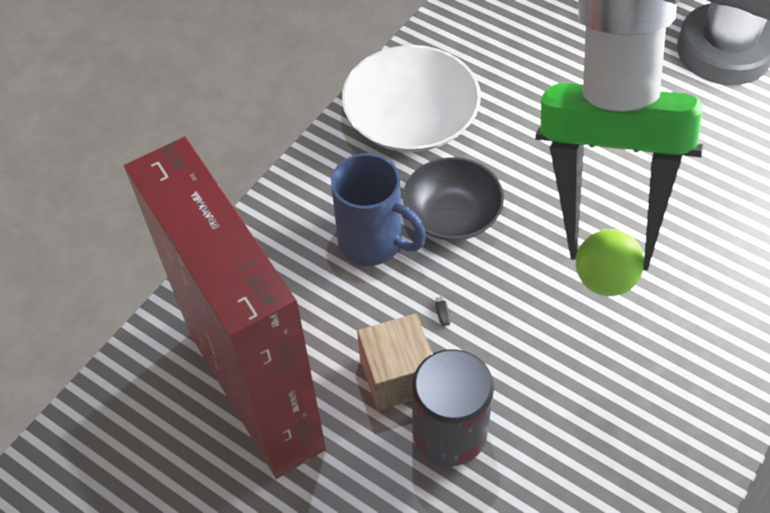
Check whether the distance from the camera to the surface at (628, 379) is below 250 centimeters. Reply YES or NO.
YES
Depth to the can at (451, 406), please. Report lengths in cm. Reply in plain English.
Close to 88.1 centimeters.
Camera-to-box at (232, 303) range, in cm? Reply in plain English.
73.8 centimeters or so.
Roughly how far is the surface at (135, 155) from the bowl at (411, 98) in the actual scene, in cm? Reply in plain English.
Roughly 112.0 centimeters in a straight line.
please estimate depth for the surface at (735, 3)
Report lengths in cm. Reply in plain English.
About 114.2 centimeters.
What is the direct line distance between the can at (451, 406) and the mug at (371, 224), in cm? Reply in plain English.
That's roughly 23.4 centimeters.
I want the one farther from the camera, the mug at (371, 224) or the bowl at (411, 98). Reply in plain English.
I think the bowl.
